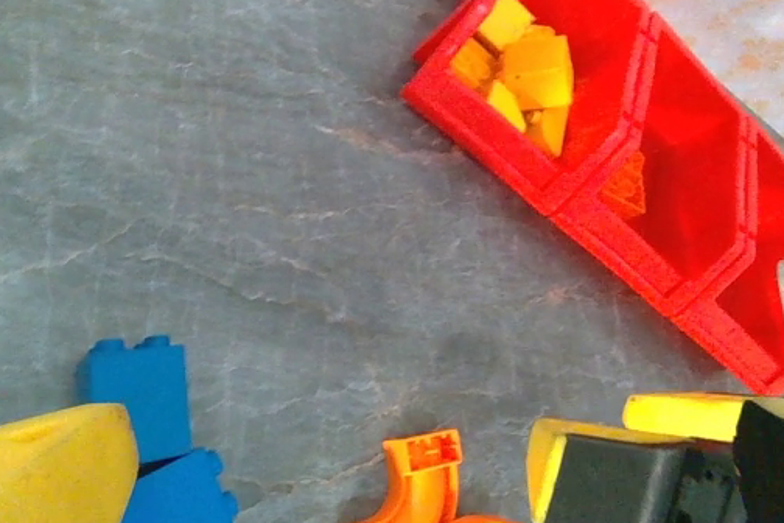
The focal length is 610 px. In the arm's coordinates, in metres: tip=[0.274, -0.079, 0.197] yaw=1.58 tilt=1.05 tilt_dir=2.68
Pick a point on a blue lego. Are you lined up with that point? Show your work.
Blue lego: pixel (142, 379)
Going straight down, the gripper lands at: (155, 462)
Offset right in the picture ≈ -0.009 m
Offset up in the picture ≈ 0.027 m
Picture right, in the arm's axes = (cos(yaw), sin(yaw)) = (cos(1.58), sin(1.58)) = (-0.009, 1.000)
Picture up, in the arm's axes = (-sin(yaw), cos(yaw)) = (-1.000, -0.009)
Move = offset right * picture right + offset up * picture up = -0.009 * (-0.009, 1.000) + 0.027 * (-1.000, -0.009) = (-0.027, -0.009) m
New position = tip + move = (0.274, -0.079) + (-0.027, -0.009) = (0.247, -0.088) m
Length of the move = sqrt((-0.027)^2 + (-0.009)^2) = 0.028 m
Lined up (within 0.02 m)? 0.028 >= 0.02, so no
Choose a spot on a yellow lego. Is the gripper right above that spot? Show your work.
Yellow lego: pixel (509, 17)
Going straight down, the gripper lands at: (155, 462)
Offset right in the picture ≈ 0.171 m
Offset up in the picture ≈ 0.271 m
Picture right, in the arm's axes = (cos(yaw), sin(yaw)) = (cos(1.58), sin(1.58)) = (-0.009, 1.000)
Picture up, in the arm's axes = (-sin(yaw), cos(yaw)) = (-1.000, -0.009)
Move = offset right * picture right + offset up * picture up = 0.171 * (-0.009, 1.000) + 0.271 * (-1.000, -0.009) = (-0.273, 0.169) m
New position = tip + move = (0.274, -0.079) + (-0.273, 0.169) = (0.001, 0.090) m
Length of the move = sqrt((-0.273)^2 + 0.169^2) = 0.321 m
Lined up (within 0.02 m)? 0.321 >= 0.02, so no
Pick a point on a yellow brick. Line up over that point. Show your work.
Yellow brick: pixel (535, 67)
Going straight down, the gripper lands at: (155, 462)
Offset right in the picture ≈ 0.183 m
Offset up in the picture ≈ 0.231 m
Picture right, in the arm's axes = (cos(yaw), sin(yaw)) = (cos(1.58), sin(1.58)) = (-0.009, 1.000)
Picture up, in the arm's axes = (-sin(yaw), cos(yaw)) = (-1.000, -0.009)
Move = offset right * picture right + offset up * picture up = 0.183 * (-0.009, 1.000) + 0.231 * (-1.000, -0.009) = (-0.233, 0.181) m
New position = tip + move = (0.274, -0.079) + (-0.233, 0.181) = (0.041, 0.102) m
Length of the move = sqrt((-0.233)^2 + 0.181^2) = 0.295 m
Lined up before the move (within 0.02 m)? 0.295 >= 0.02, so no
